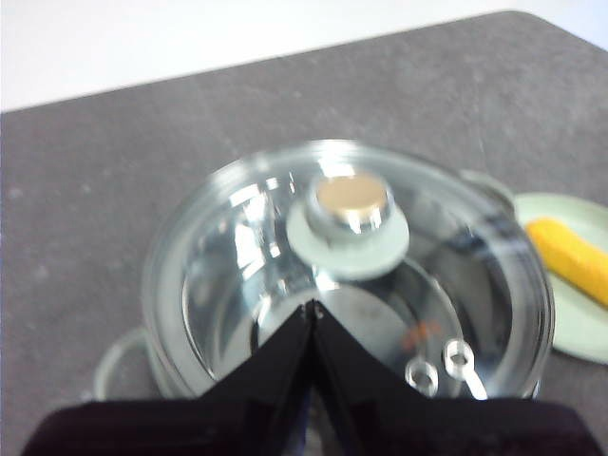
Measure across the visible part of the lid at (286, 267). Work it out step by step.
True size: about 23.9 cm
Opposite edges: (147, 265), (543, 271)
Size in pixels = sqrt((543 - 147)^2 + (271 - 265)^2) = 396 px
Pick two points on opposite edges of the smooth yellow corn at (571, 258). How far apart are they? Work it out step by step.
True size: about 3.9 cm
Opposite edges: (560, 275), (584, 240)
Size in pixels = sqrt((584 - 560)^2 + (275 - 240)^2) = 42 px
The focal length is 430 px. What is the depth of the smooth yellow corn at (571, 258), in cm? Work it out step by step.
Distance from the camera = focal length * true size / size in pixels = 430 * 3.9 / 42 = 39.9 cm
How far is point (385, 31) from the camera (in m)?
0.817
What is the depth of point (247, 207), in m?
0.330
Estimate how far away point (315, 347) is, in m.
0.107
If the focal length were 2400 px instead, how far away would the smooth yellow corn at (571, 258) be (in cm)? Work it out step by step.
Distance from the camera = focal length * true size / size in pixels = 2400 * 3.9 / 42 = 222.9 cm
